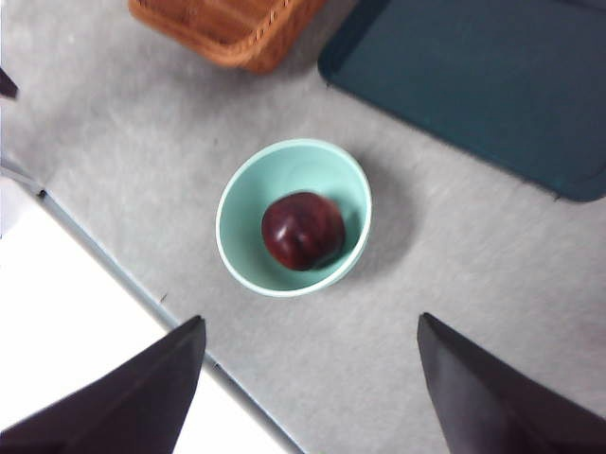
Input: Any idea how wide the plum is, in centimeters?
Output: 5.9
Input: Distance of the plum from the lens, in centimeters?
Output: 30.0
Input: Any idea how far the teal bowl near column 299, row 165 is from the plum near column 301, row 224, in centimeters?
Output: 5.7
